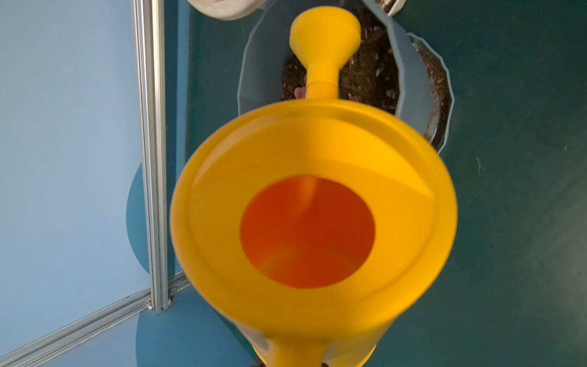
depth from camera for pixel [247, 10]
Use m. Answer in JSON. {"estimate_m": 0.193}
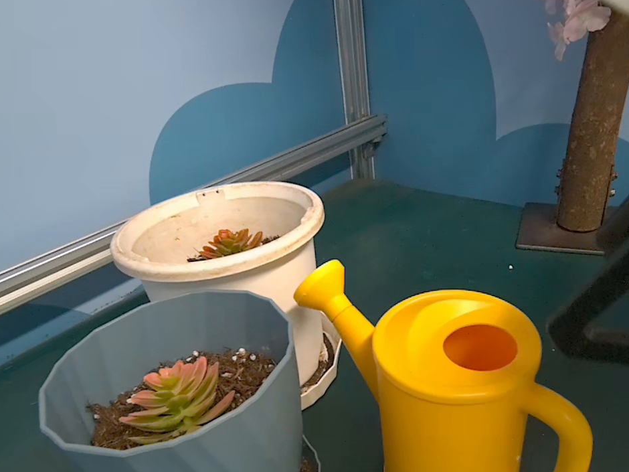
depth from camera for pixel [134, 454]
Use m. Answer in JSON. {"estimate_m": 0.196}
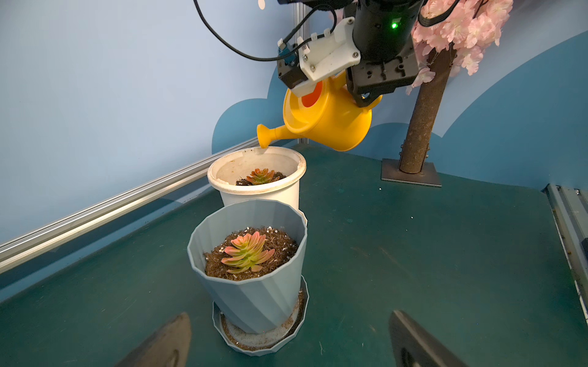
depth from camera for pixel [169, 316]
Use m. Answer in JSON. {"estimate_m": 0.293}
